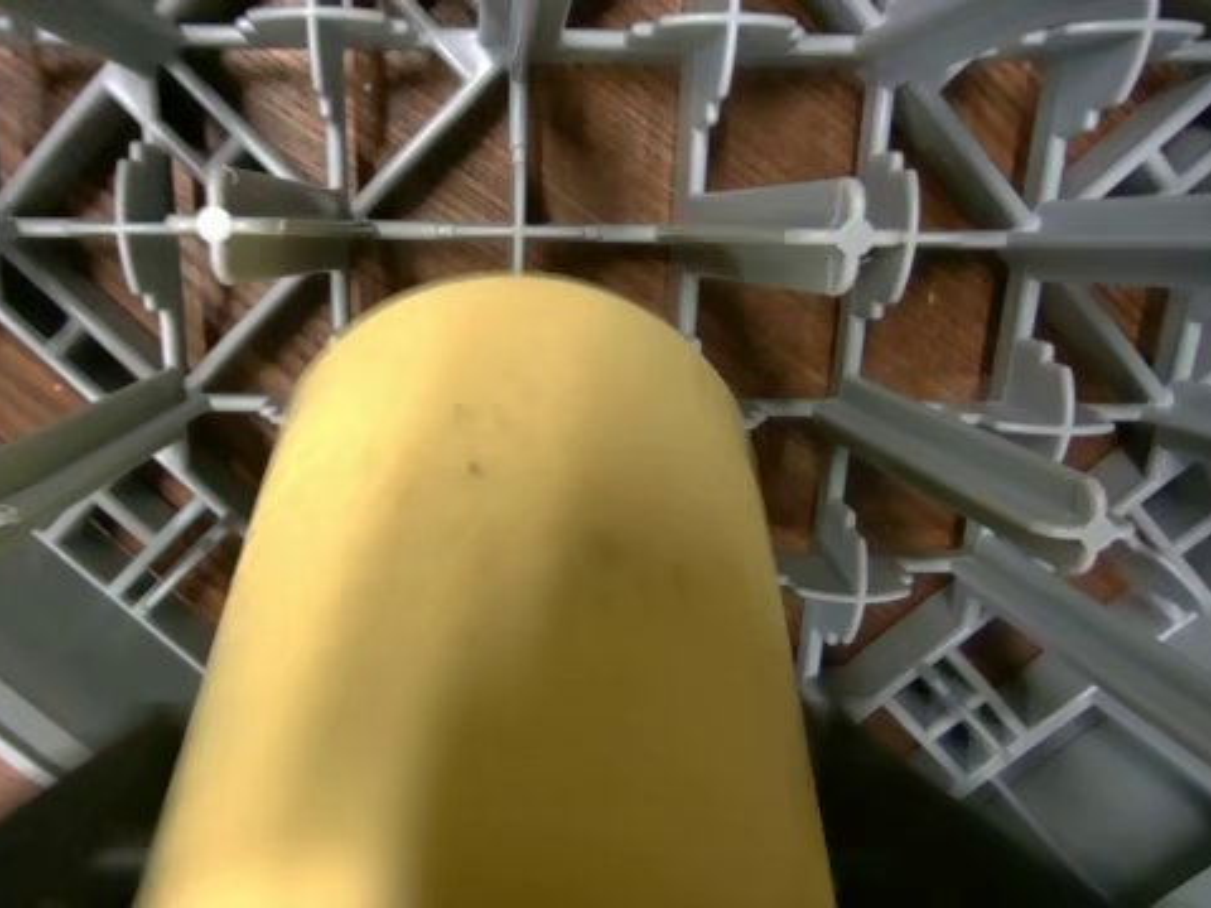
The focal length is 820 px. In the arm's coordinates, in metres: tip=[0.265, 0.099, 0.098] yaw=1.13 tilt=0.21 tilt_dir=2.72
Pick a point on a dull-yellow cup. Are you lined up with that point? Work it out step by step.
Dull-yellow cup: pixel (503, 609)
Going straight down, the gripper lands at: (502, 492)
Gap right in the picture: about 0.001 m
Gap up in the picture: about 0.025 m (measured parallel to the ground, though from here the point appears below the landing spot)
Picture right, in the arm's axes = (cos(yaw), sin(yaw)) = (cos(1.13), sin(1.13)) = (0.427, 0.904)
Picture up, in the arm's axes = (-sin(yaw), cos(yaw)) = (-0.904, 0.427)
Move = gap right * picture right + gap up * picture up = 0.001 * (0.427, 0.904) + 0.025 * (-0.904, 0.427) = (-0.022, 0.012) m
Goal = tip + move = (0.265, 0.099) + (-0.022, 0.012) = (0.243, 0.111) m
Distance to move = sqrt((-0.022)^2 + 0.012^2) = 0.025 m
Lined up (within 0.02 m)? 0.025 >= 0.02, so no
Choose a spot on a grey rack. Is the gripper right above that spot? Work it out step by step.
Grey rack: pixel (909, 228)
Going straight down, the gripper lands at: (502, 492)
Gap right in the picture: about 0.075 m
Gap up in the picture: about 0.061 m
Picture right, in the arm's axes = (cos(yaw), sin(yaw)) = (cos(1.13), sin(1.13)) = (0.427, 0.904)
Picture up, in the arm's axes = (-sin(yaw), cos(yaw)) = (-0.904, 0.427)
Move = gap right * picture right + gap up * picture up = 0.075 * (0.427, 0.904) + 0.061 * (-0.904, 0.427) = (-0.023, 0.094) m
Goal = tip + move = (0.265, 0.099) + (-0.023, 0.094) = (0.242, 0.193) m
Distance to move = sqrt((-0.023)^2 + 0.094^2) = 0.097 m
Lined up (within 0.02 m)? 0.097 >= 0.02, so no
